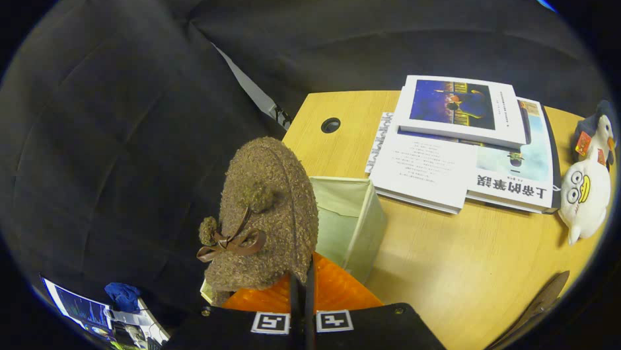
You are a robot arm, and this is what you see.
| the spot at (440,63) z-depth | 39 centimetres |
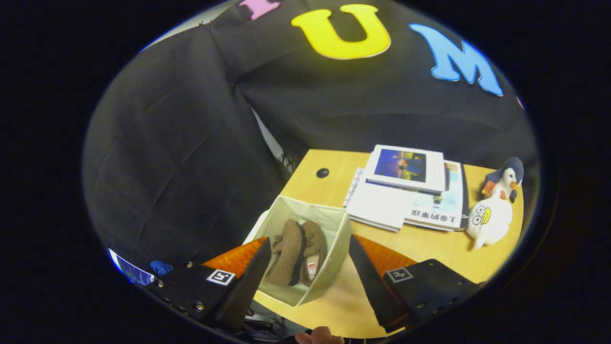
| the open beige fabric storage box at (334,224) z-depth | 38 centimetres |
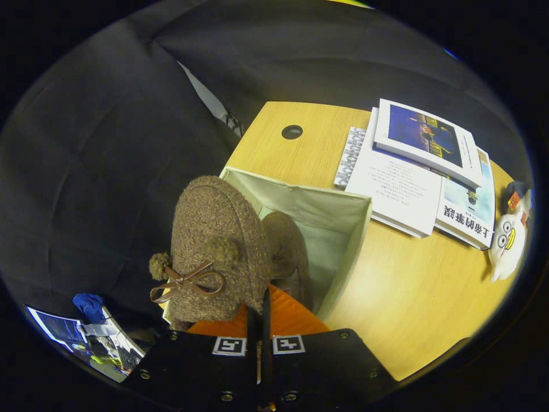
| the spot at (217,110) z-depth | 75 centimetres |
